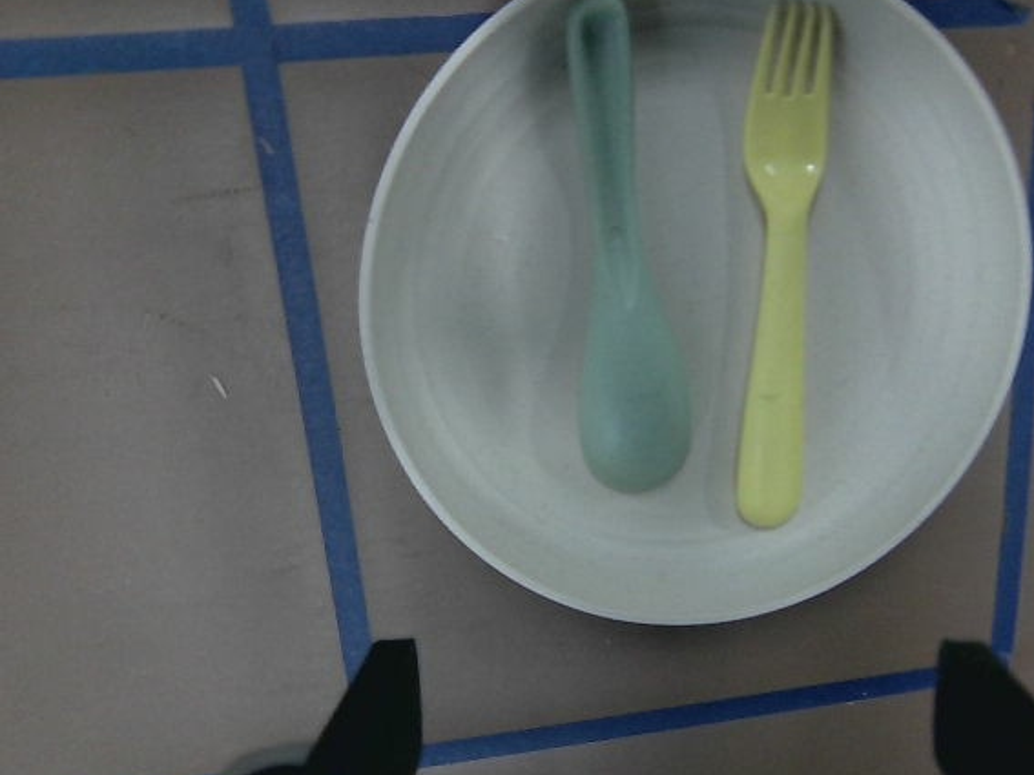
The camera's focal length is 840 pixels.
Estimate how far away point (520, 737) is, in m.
0.307
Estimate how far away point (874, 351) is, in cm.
27.5
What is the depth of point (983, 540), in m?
0.312
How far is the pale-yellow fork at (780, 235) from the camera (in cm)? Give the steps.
Real size ≈ 15.6 cm
Edges: (762, 528), (795, 2)
Apparent size = sqrt((795 - 762)^2 + (528 - 2)^2) = 527 px
Distance = focal length * real size / apparent size = 840 * 15.6 / 527 = 24.9 cm
